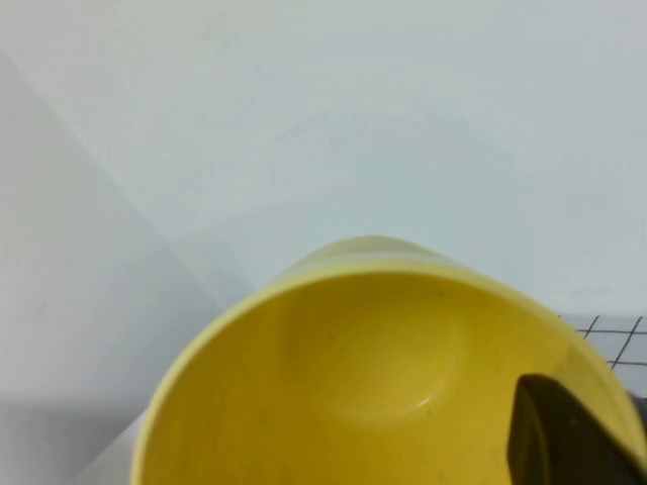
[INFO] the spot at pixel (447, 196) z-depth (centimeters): 60.7
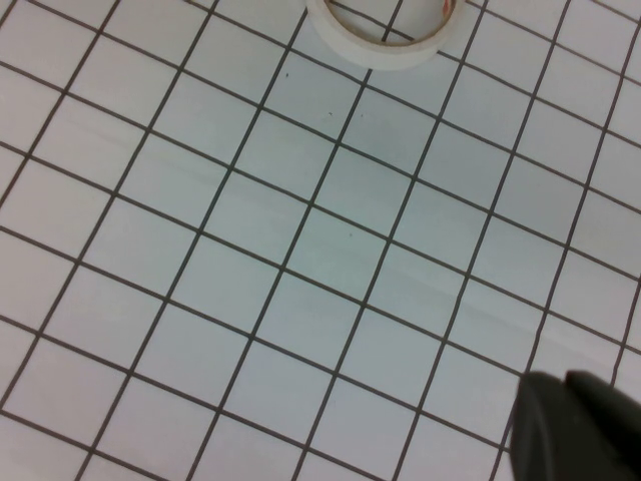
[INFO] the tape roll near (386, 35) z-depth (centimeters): 36.1
